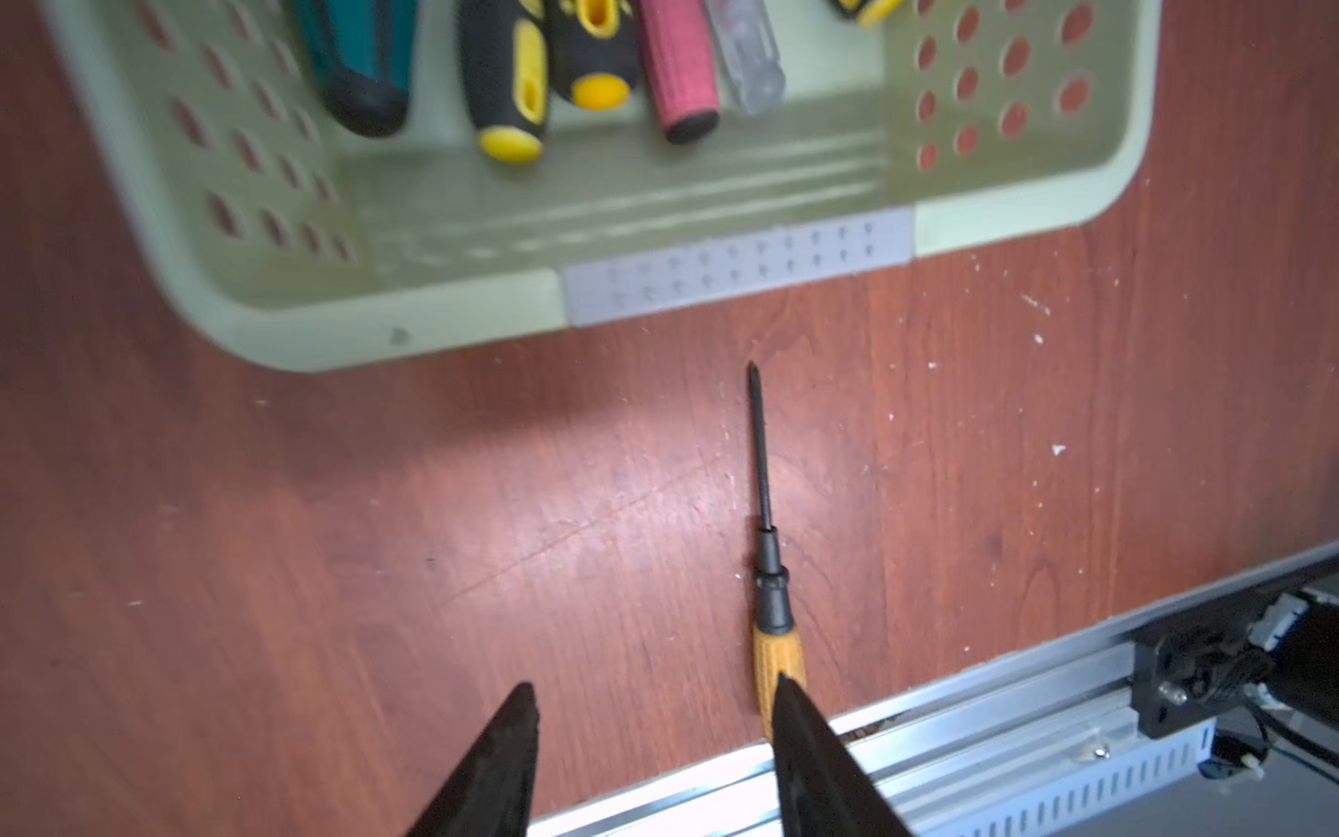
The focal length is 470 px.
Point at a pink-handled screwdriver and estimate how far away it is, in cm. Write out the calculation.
Location: (676, 36)
Edge pixels: (647, 73), (714, 66)
Apparent size = √((714 - 647)² + (73 - 66)²) = 67 px
Physical size ≈ 2.2 cm
Distance = focal length × physical size / apparent size = 470 × 2.2 / 67 = 15.4 cm
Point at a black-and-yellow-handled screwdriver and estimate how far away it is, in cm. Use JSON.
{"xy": [778, 655], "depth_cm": 20.4}
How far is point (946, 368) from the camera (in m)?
0.213
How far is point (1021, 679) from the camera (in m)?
0.265
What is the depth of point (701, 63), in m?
0.150
